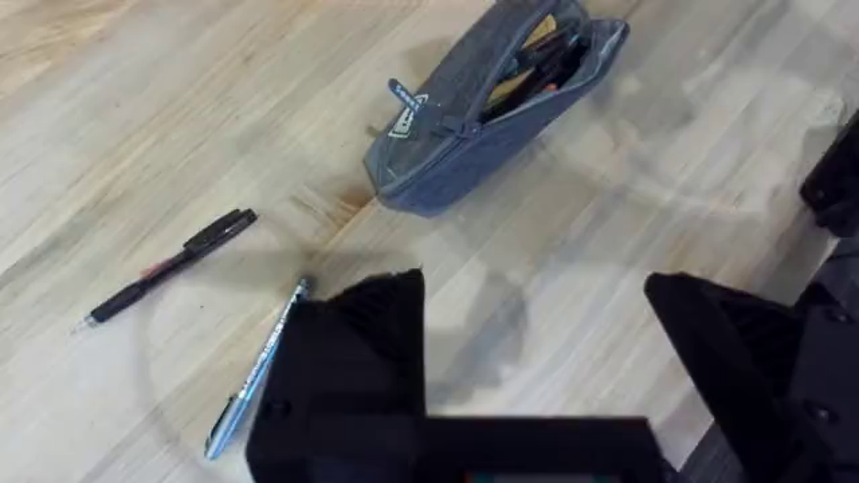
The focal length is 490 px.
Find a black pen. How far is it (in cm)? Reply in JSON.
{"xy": [171, 269], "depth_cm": 34.9}
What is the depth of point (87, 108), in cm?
35.4
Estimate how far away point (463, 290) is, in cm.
40.4
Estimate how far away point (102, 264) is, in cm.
34.6
